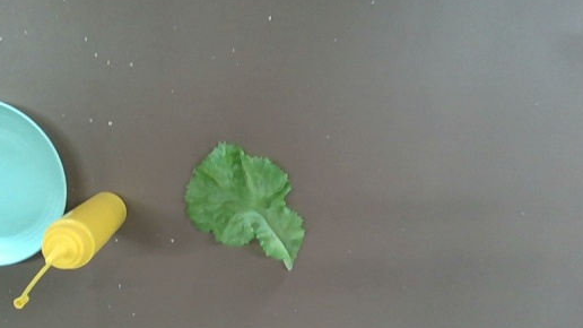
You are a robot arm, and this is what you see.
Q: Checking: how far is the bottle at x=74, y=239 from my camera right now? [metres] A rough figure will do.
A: 0.38 m
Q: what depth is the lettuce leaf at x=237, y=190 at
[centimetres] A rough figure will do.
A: 52 cm
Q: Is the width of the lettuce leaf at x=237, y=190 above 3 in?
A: Yes
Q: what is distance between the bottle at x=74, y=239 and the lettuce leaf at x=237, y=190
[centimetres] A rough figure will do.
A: 20 cm
